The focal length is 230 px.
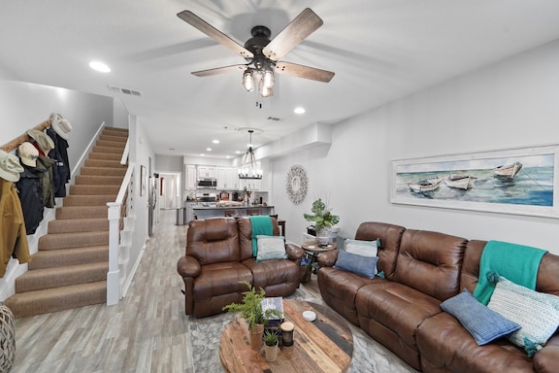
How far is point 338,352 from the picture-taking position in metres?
1.52

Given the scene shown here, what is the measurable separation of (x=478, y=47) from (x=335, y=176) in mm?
2816

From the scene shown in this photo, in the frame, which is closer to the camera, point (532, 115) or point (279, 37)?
point (279, 37)

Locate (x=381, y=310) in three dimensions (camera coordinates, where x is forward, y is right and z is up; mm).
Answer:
(2099, 944, -1132)

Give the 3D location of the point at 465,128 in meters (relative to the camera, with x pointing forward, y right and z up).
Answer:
(2.50, 2.08, 0.65)

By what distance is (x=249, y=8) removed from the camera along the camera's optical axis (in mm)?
1636

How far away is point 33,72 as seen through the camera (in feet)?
8.93

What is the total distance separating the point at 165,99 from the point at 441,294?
13.6ft

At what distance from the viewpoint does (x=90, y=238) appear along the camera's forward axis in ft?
12.1

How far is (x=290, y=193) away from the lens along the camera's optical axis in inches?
241

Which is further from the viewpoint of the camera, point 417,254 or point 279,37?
point 417,254

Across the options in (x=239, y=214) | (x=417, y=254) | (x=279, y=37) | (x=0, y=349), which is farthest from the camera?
(x=239, y=214)

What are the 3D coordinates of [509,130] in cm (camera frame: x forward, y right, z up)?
(215, 224, 54)

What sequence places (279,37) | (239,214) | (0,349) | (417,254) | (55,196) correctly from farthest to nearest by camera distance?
(239,214) > (55,196) > (417,254) > (0,349) > (279,37)

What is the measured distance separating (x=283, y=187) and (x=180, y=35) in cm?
482

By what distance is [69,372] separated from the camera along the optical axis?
197 cm

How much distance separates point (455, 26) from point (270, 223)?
9.89ft

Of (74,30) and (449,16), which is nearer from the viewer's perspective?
(449,16)

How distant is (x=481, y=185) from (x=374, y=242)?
130 centimetres

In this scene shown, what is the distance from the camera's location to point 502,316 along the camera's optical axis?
163cm

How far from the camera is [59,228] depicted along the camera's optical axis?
3.72m

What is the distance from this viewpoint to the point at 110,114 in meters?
6.88

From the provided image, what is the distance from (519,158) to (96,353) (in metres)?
4.24
